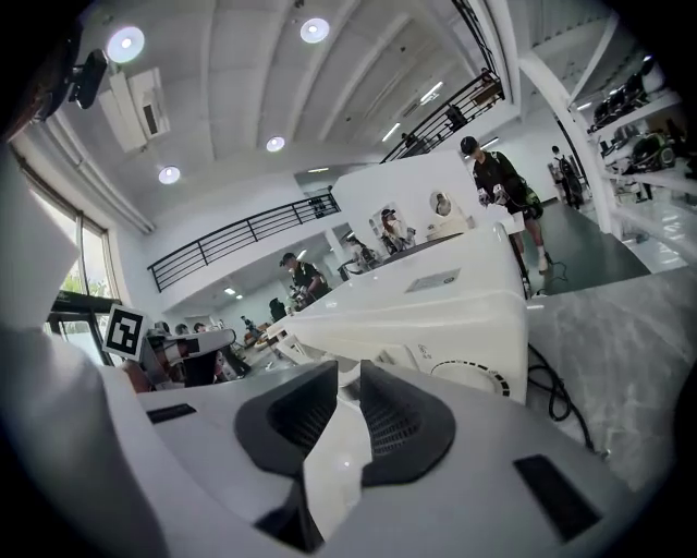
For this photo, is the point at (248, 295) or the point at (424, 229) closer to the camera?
The point at (424, 229).
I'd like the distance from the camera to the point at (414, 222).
3.48 meters.
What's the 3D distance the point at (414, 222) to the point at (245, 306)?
5.62 meters.
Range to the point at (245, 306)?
4.95 meters.
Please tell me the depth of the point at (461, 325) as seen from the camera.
0.07 meters.
